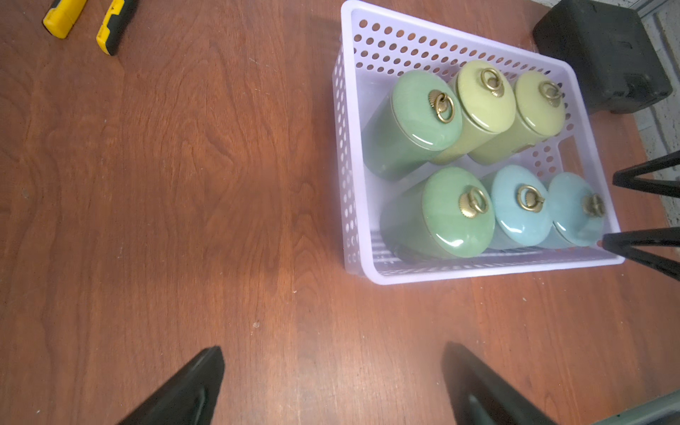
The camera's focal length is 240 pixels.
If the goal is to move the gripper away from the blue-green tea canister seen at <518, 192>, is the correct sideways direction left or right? left
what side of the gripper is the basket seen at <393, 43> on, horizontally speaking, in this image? right
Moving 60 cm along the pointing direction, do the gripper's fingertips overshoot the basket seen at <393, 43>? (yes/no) Yes.
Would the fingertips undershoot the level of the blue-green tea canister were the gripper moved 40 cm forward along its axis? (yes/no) No.
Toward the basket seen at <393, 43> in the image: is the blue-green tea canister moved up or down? up
